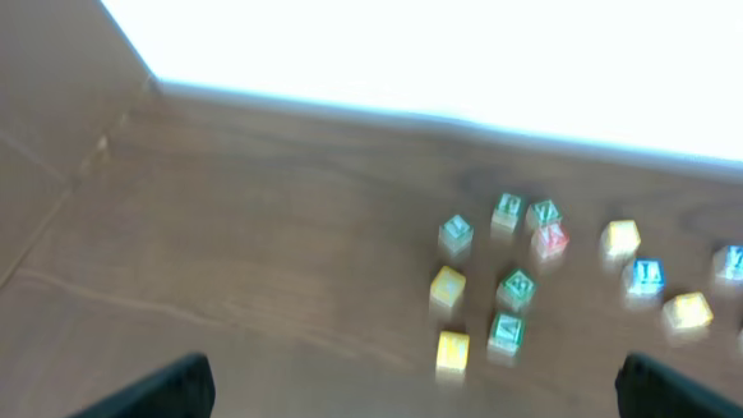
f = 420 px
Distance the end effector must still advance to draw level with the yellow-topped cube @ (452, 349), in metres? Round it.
0.26 m
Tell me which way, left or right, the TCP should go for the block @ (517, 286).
right
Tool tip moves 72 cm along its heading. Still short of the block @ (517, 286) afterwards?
nope
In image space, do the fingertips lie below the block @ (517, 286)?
yep
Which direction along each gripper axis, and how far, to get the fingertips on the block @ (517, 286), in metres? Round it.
right by 0.12 m; down by 0.18 m; forward by 0.31 m
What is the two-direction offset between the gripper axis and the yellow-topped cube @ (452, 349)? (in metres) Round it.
right by 0.04 m; down by 0.23 m
